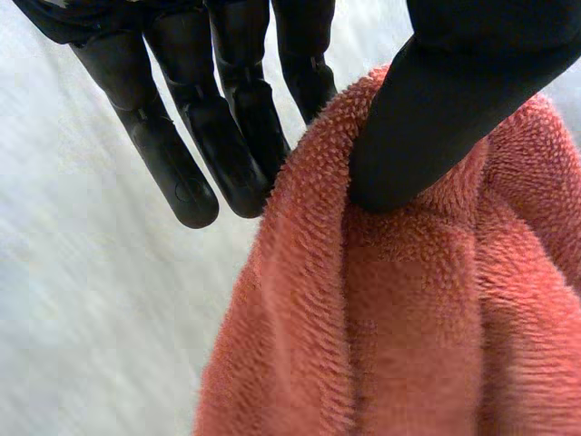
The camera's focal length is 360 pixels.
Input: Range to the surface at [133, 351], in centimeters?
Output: 53.4
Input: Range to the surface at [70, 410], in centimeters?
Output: 48.6
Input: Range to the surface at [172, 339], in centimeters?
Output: 56.0
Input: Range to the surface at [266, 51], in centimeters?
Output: 75.0
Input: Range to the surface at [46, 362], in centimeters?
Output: 48.4
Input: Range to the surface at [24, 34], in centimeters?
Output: 55.2
